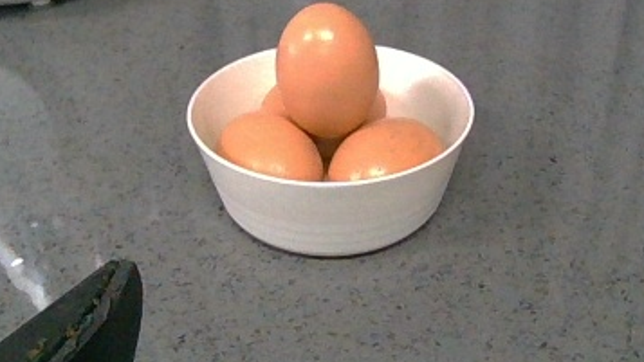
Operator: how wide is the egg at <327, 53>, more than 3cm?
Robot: Yes
